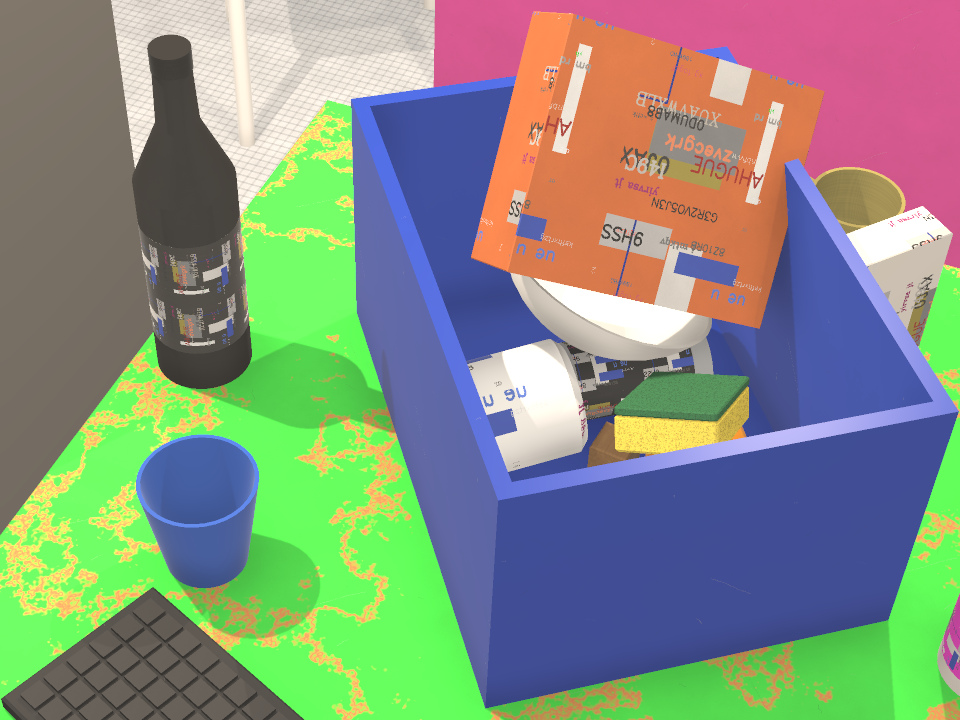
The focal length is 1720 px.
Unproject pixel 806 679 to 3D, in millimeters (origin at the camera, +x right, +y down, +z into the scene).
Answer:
(227, 222, 1198)

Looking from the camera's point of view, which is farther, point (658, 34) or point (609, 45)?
point (658, 34)

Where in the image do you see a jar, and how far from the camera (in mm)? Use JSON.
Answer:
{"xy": [531, 403], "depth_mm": 1221}

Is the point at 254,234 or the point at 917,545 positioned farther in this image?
the point at 254,234

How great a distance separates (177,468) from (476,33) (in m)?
0.83

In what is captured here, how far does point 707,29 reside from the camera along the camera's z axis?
70.70 inches

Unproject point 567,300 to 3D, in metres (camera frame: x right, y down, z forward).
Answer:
(0.068, -0.046, 1.332)

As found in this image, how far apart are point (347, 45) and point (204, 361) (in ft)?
6.50

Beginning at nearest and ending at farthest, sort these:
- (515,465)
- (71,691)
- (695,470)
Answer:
(695,470) → (71,691) → (515,465)

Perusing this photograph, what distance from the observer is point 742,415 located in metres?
1.22

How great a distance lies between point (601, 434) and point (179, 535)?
331 mm

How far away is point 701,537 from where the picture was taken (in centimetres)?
110.0

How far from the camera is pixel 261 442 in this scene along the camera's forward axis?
1.34 meters

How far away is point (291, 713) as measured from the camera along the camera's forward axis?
114.9 centimetres

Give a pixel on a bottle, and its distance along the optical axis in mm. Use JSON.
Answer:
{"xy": [190, 232], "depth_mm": 1256}

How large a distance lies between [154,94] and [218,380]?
0.26 metres

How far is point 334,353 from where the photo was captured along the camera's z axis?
1.41m

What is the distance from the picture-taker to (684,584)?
113.2 centimetres

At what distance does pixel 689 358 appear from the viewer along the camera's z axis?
1331 mm
